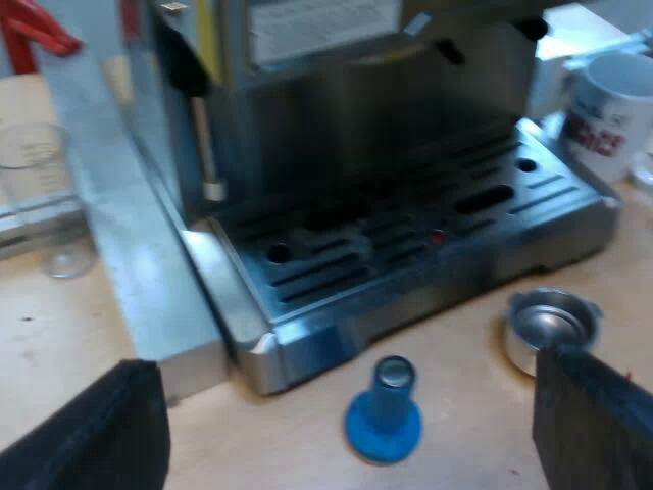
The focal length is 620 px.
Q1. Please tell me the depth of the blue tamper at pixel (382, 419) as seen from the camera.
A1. Roughly 14.6 inches

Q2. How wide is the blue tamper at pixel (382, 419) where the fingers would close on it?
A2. Roughly 1.8 inches

